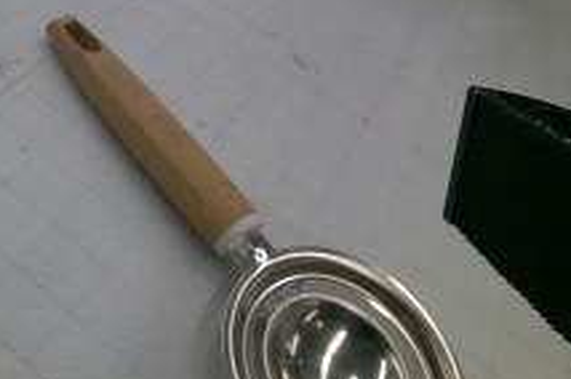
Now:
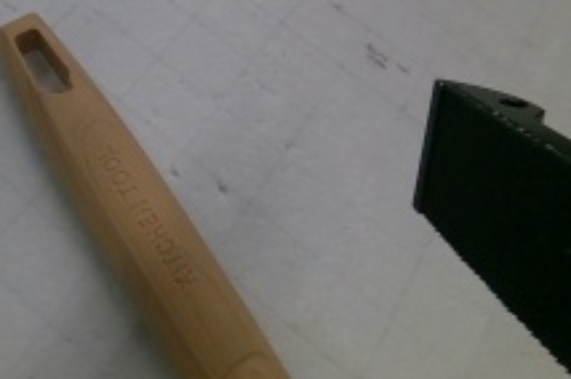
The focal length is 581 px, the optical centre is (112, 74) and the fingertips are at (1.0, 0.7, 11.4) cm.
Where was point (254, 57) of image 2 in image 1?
[218, 56]
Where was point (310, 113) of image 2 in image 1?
[257, 89]
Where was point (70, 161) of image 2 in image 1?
[103, 87]
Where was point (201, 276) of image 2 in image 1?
[196, 157]
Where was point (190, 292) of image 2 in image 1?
[191, 163]
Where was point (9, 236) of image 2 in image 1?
[60, 138]
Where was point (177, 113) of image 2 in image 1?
[168, 81]
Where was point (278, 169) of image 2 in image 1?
[238, 117]
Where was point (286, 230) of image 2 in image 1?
[246, 150]
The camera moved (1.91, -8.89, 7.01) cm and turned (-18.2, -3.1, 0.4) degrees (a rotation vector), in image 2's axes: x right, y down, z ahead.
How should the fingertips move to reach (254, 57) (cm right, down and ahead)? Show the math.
Match in image 1: (218, 56)
Lens distortion: small
Without the rotation = (218, 56) rotated by (18.2, 3.1, -0.4) degrees = (258, -140)
Parallax in y = -140 - 57 = -197 px
Pixels from centre = -140 - 74 = -214 px
Depth = (focal length * move down - pixels from centre * move ahead) / parallax = (581 * (-8.89) - (-214) * 7.01) / (-197) = (-5165.09 - (-1500.14)) / (-197) = -3664.95 / (-197) = 18.6 cm
Right of the camera = (x - centre x) * depth / focal length = (254 - 112) * 18.6 / 581 = 4.5 cm
Down from the camera = (y - centre y) * depth / focal length = (57 - 74) * 18.6 / 581 = -0.5 cm
Offset = (right, down, depth) - fingertips = (4.5, -0.5, 18.6) - (1.0, 0.7, 11.4) = (3.5, -1.2, 7.2) cm
Between the fingers? no
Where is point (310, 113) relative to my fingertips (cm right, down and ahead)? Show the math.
Match in image 1: (257, 89)
Lens distortion: small
Without the rotation = (257, 89) rotated by (18.2, 3.1, -0.4) degrees = (298, -103)
Parallax in y = -103 - 113 = -216 px
Pixels from centre = -103 - 74 = -177 px
Depth = (focal length * move down - pixels from centre * move ahead) / parallax = (581 * (-8.89) - (-177) * 7.01) / (-216) = (-5165.09 - (-1240.77)) / (-216) = -3924.32 / (-216) = 18.2 cm
Right of the camera = (x - centre x) * depth / focal length = (310 - 112) * 18.2 / 581 = 6.2 cm
Down from the camera = (y - centre y) * depth / focal length = (113 - 74) * 18.2 / 581 = 1.2 cm
Offset = (right, down, depth) - fingertips = (6.2, 1.2, 18.2) - (1.0, 0.7, 11.4) = (5.2, 0.5, 6.8) cm
Between the fingers? no
